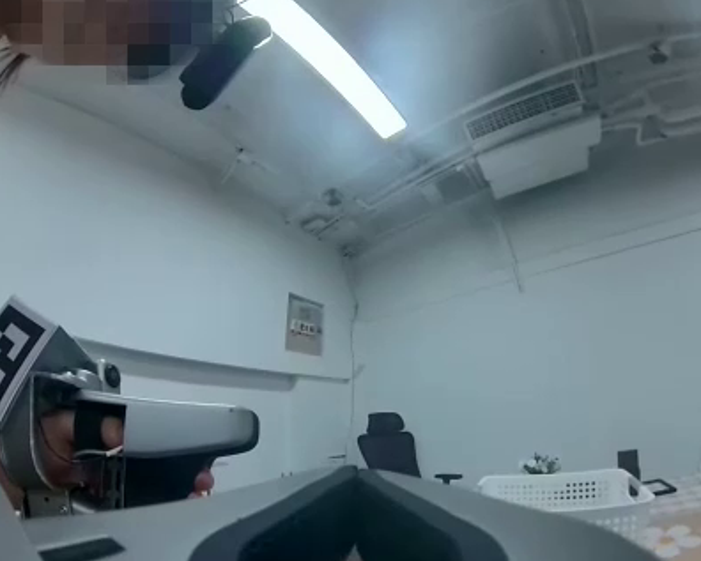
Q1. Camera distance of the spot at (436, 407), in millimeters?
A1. 1954mm.

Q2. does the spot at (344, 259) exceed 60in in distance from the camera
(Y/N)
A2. Y.

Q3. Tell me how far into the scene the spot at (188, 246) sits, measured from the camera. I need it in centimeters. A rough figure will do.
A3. 178cm.

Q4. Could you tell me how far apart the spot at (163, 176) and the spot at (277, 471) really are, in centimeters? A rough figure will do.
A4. 245cm.

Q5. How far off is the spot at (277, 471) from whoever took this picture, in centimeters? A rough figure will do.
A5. 176cm.

